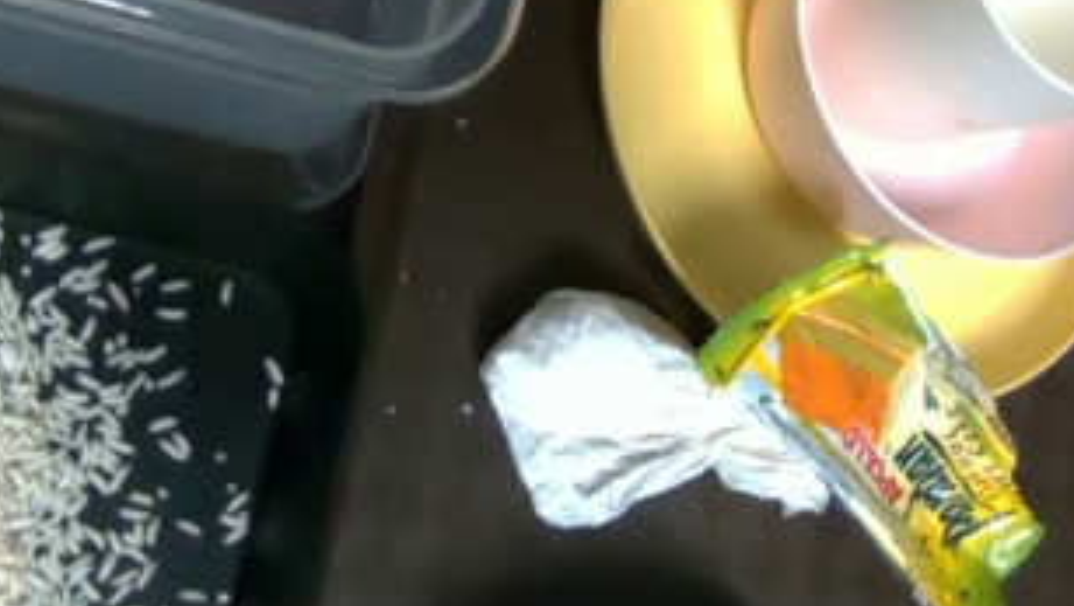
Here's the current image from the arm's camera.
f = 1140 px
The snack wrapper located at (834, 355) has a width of 5 cm.
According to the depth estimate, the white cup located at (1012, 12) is 26 cm from the camera.
